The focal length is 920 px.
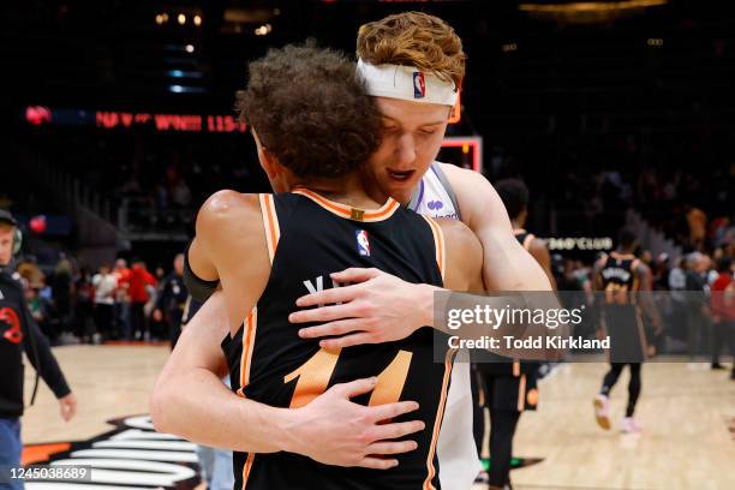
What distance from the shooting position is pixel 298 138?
5.34 ft

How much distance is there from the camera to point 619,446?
755 centimetres

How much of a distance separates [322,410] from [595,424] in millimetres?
7502

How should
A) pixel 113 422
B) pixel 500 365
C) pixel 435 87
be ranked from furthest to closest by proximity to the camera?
pixel 113 422
pixel 500 365
pixel 435 87

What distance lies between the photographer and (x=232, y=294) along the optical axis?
1.64 metres

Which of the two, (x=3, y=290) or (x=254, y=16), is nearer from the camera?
(x=3, y=290)

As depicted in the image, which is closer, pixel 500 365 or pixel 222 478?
pixel 222 478

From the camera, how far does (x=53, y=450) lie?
7.03 metres

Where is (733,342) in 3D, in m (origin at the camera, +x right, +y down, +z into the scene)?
(4.67, 1.25, 11.77)

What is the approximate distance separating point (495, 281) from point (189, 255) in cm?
63

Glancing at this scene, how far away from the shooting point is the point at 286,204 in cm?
164

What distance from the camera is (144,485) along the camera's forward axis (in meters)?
5.94

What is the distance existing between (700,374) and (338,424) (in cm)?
1245

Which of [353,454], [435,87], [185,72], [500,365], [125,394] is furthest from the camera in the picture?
[185,72]

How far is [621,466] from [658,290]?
748 centimetres

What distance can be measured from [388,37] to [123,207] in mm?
19993

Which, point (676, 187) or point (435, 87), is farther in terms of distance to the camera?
point (676, 187)

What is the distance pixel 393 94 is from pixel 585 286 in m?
12.3

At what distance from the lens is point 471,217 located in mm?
2189

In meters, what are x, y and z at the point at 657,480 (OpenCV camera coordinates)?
(2.00, 1.63, 6.35)

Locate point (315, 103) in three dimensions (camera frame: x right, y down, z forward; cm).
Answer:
(-9, -25, 162)

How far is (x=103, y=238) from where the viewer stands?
69.3 ft

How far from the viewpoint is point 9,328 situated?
427 centimetres
